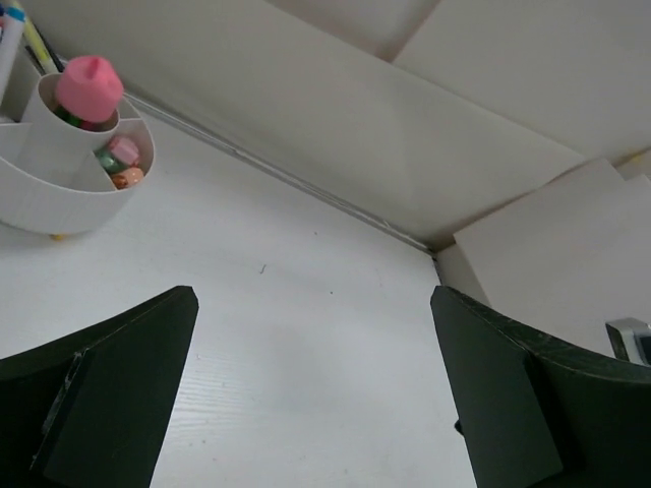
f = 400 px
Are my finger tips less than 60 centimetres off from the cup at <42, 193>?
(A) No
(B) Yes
B
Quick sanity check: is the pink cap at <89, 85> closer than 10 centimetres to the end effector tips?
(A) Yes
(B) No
B
